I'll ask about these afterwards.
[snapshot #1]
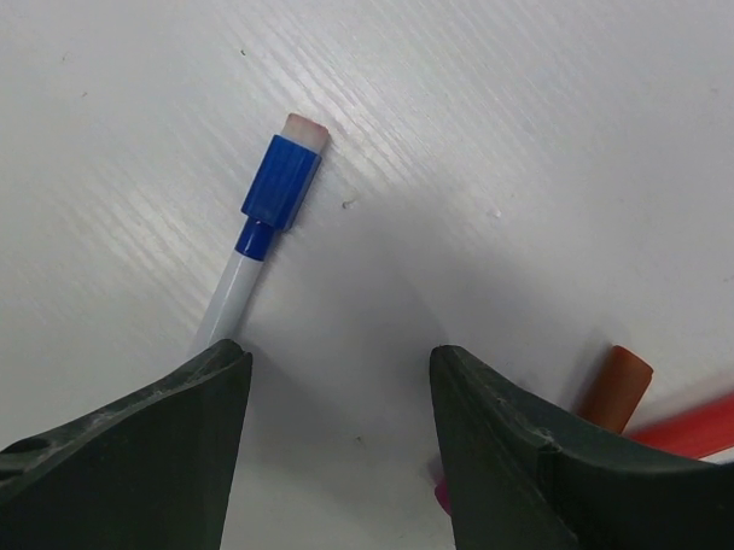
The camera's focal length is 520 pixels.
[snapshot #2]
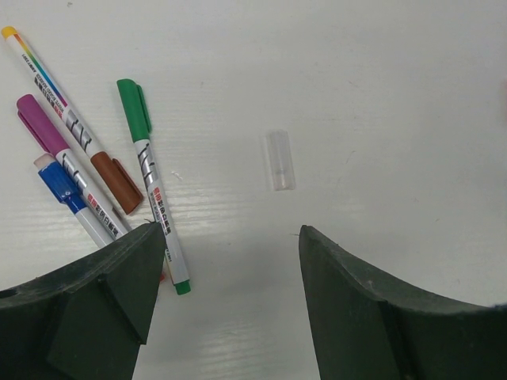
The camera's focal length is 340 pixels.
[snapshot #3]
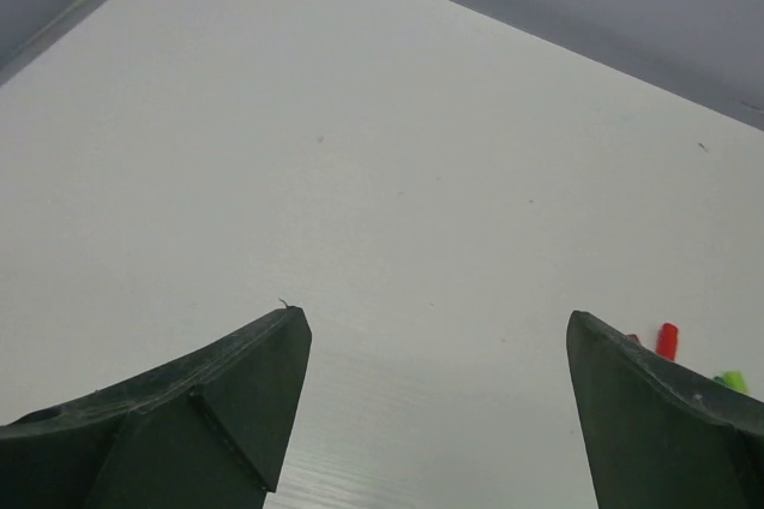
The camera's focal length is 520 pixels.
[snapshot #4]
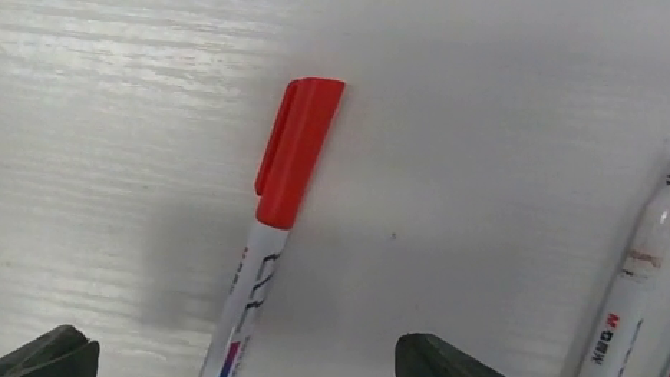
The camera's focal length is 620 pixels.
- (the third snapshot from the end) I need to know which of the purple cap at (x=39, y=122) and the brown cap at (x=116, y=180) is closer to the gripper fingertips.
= brown cap
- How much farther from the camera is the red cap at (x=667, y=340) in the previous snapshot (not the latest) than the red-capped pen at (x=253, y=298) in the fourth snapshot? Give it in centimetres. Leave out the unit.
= 18
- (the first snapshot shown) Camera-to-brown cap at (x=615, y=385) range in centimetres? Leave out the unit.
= 14
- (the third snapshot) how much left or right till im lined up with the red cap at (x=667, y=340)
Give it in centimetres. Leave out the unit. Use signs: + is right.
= 15
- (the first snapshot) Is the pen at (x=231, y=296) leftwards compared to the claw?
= yes
